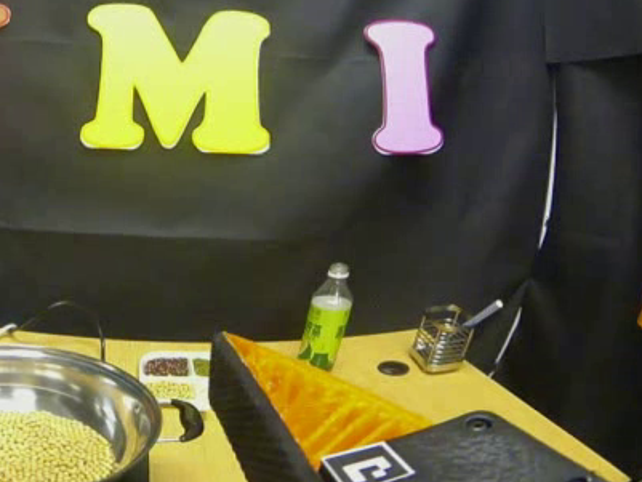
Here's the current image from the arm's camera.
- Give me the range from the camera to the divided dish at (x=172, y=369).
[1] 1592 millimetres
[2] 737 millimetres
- 2
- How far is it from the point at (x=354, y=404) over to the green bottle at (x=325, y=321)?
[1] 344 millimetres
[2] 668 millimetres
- 2
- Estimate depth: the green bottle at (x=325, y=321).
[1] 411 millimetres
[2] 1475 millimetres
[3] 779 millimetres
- 3
